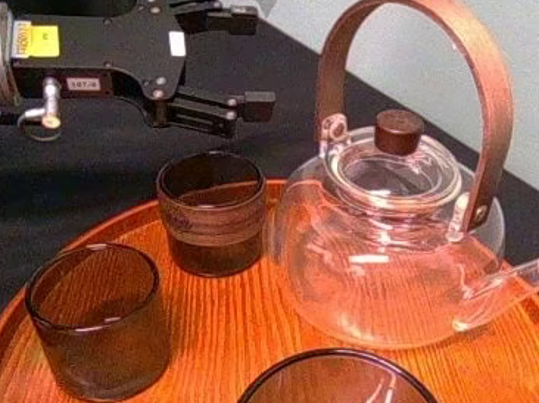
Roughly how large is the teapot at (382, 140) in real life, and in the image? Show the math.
True span ≈ 18.3 cm
Edges: (348, 9), (434, 341)
Apparent span = sqrt((434 - 348)^2 + (341 - 9)^2) = 343 px
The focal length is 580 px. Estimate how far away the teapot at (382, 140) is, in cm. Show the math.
Depth = focal length * true span / apparent span = 580 * 18.3 / 343 = 30.9 cm
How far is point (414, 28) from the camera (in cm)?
56.5
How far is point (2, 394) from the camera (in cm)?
31.0
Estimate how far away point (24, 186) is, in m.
0.467
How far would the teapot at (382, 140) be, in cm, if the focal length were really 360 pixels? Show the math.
Depth = focal length * true span / apparent span = 360 * 18.3 / 343 = 19.2 cm
